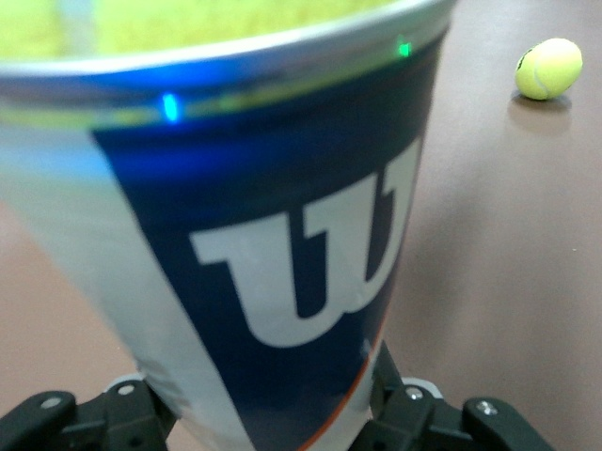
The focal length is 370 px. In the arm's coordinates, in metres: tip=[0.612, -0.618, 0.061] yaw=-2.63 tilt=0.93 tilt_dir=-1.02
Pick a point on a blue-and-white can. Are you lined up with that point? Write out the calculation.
Blue-and-white can: pixel (283, 283)
Where the gripper would land if lowered vertically: (291, 418)
Gap right in the picture ≈ 0.013 m (measured in the arm's xy plane; from this camera angle, the point appears left of the landing spot)
Gap up in the picture ≈ -0.038 m (measured in the arm's xy plane; from this camera angle, the point appears above the landing spot)
Picture right, in the arm's axes = (cos(yaw), sin(yaw)) = (cos(-2.63), sin(-2.63)) = (-0.872, -0.490)
Picture up, in the arm's axes = (-sin(yaw), cos(yaw)) = (0.490, -0.872)
Move = gap right · picture right + gap up · picture up = 0.013 · (-0.872, -0.490) + (-0.038) · (0.490, -0.872) = (-0.030, 0.027) m
Goal = tip + move = (0.612, -0.618) + (-0.030, 0.027) = (0.582, -0.591) m
Length of the move = √((-0.030)² + 0.027²) = 0.040 m
Lined up (within 0.02 m)? 0.040 ≥ 0.02, so no
